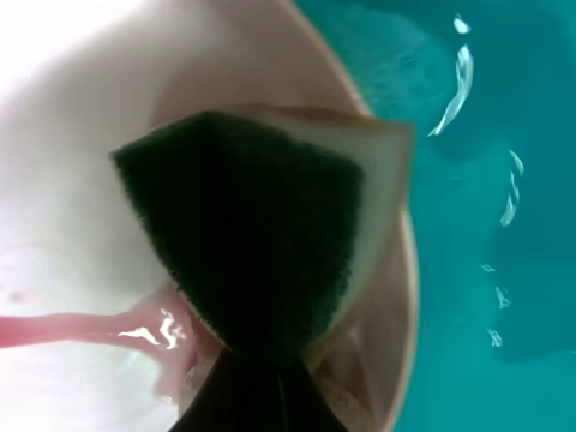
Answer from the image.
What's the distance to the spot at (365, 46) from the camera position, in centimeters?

About 9.0cm.

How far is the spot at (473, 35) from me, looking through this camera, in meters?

About 0.092m.

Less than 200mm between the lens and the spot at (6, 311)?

Yes.

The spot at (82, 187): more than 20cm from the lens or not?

No.

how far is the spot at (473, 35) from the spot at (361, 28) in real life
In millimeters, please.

About 26mm.

